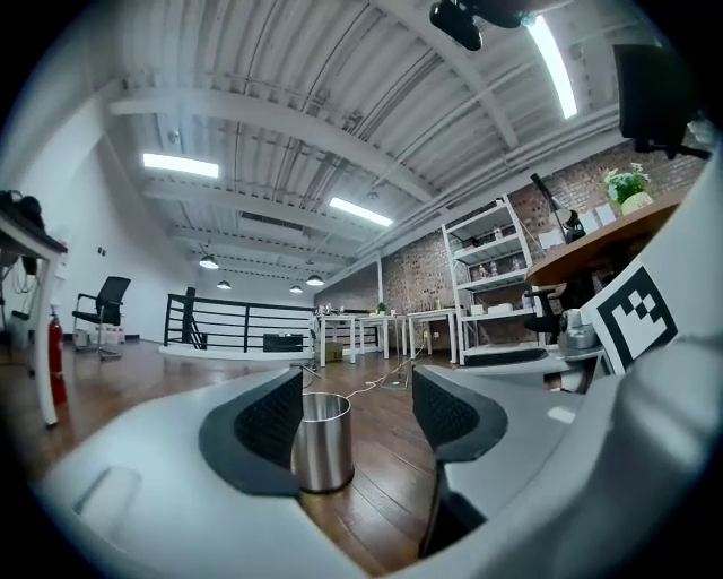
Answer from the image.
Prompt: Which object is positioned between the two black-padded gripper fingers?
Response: A shiny metal bin is between the gripper fingers.

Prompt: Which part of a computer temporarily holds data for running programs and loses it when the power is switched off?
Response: RAM

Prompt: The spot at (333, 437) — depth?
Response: The depth is 0.39 metres.

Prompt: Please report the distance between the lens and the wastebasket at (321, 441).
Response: Roughly 0.37 metres.

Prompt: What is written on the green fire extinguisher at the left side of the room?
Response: The fire extinguisher is red, not green, and no writing on it can be read.

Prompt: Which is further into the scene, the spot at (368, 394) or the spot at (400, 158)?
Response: The spot at (400, 158) is more distant.

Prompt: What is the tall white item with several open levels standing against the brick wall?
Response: A shelving unit

